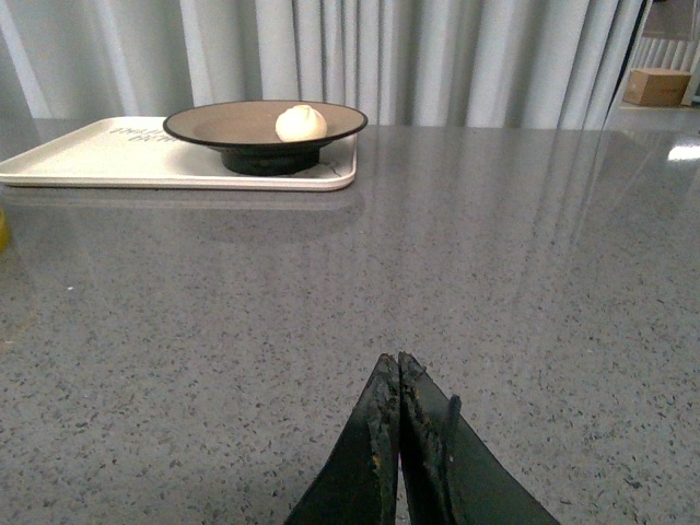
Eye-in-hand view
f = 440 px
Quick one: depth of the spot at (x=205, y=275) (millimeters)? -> Roughly 297 millimeters.
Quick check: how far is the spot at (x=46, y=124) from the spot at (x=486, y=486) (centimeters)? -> Roughly 85.0 centimeters.
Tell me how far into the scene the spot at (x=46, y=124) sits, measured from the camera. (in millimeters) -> Roughly 692 millimeters.
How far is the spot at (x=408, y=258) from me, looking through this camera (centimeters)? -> Roughly 32.2 centimeters.
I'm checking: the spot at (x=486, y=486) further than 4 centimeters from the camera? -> Yep.
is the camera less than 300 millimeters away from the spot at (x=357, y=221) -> Nope.
